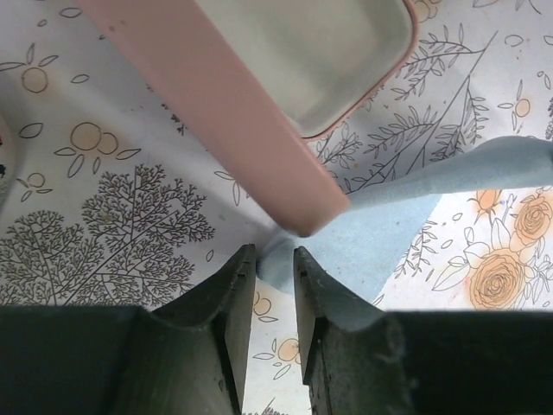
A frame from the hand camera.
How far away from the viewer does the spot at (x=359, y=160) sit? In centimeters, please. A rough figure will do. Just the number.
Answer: 16
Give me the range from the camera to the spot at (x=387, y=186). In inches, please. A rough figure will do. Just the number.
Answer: 5
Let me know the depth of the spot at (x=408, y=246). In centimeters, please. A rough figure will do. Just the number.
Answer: 17
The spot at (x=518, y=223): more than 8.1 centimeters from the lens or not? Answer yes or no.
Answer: Yes.
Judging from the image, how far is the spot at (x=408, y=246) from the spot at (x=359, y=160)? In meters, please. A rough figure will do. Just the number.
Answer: 0.05
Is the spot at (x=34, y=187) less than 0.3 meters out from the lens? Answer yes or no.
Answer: Yes.
